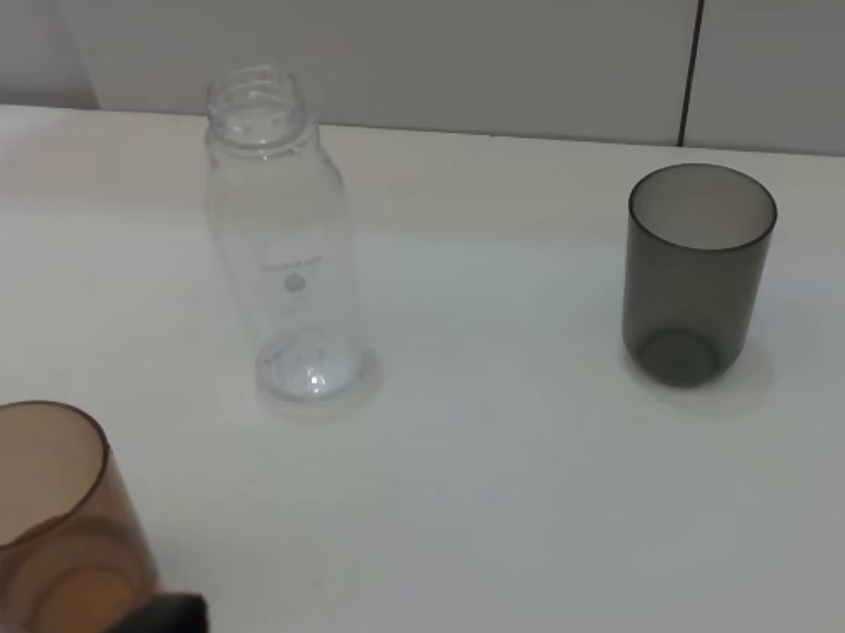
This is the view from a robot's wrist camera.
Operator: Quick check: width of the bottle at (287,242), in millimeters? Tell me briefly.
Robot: The estimated width of the bottle at (287,242) is 60 millimeters.
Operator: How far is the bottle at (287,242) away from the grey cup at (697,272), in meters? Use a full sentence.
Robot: Measured point to point, the bottle at (287,242) and the grey cup at (697,272) are 0.189 meters apart.
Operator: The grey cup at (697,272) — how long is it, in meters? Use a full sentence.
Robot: The span of the grey cup at (697,272) along its longest direction is 0.116 meters.
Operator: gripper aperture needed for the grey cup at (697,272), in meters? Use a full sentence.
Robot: A grasp on the grey cup at (697,272) requires a jaw opening of about 0.065 meters.
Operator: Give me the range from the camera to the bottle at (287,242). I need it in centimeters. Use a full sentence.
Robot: From the viewpoint of this photo, the bottle at (287,242) is 44.5 centimeters away.
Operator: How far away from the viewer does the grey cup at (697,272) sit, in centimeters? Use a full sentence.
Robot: In camera coordinates, the grey cup at (697,272) has a depth of 47.9 centimeters.
